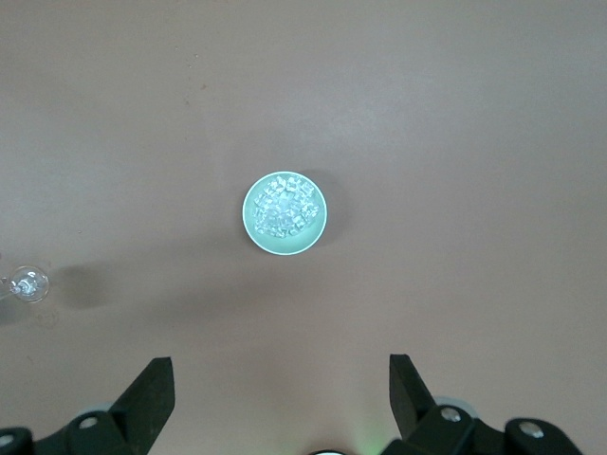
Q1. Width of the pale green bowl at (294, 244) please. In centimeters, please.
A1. 14 cm

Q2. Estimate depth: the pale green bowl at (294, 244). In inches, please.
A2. 24 in

